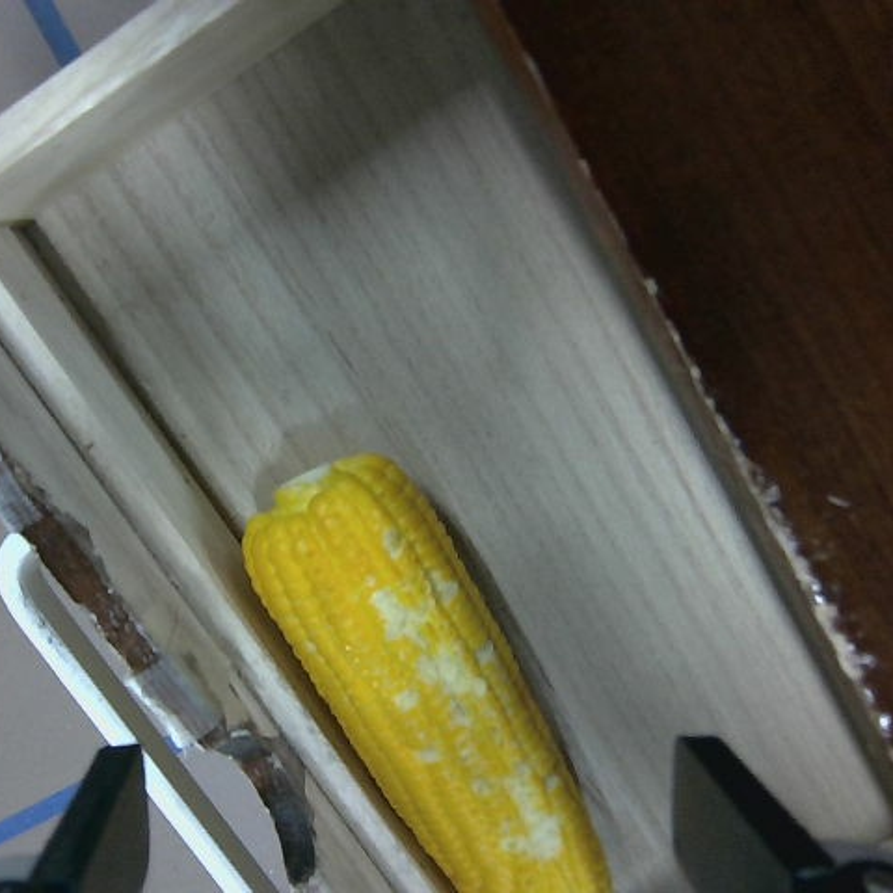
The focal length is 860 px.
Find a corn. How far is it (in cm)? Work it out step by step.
Position in the image: (361, 581)
Opposite edges: (354, 745), (509, 649)
Size in the image = sqrt((509 - 354)^2 + (745 - 649)^2) = 182 px
Actual size: about 4.7 cm
Distance from the camera = focal length * actual size / size in the image = 860 * 4.7 / 182 = 22.2 cm
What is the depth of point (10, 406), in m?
0.187
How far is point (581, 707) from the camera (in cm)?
26.6
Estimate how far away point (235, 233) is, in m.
0.235
